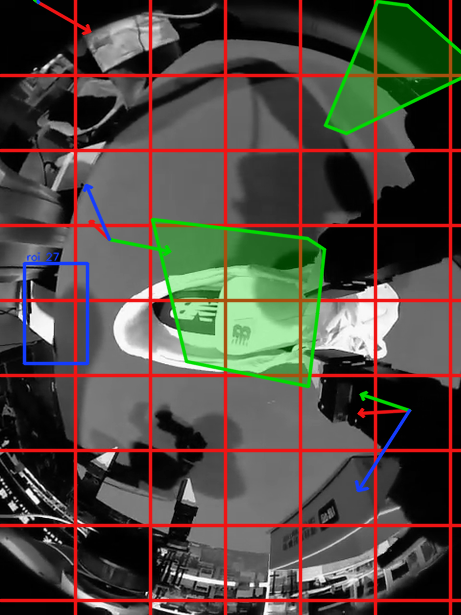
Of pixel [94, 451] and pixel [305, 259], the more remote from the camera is pixel [94, 451].
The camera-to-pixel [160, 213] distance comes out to 243 mm.
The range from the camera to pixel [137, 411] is 286 mm.
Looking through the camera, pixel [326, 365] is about 83 mm away.
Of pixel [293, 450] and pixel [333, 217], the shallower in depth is pixel [333, 217].
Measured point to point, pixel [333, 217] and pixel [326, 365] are 217 mm apart.
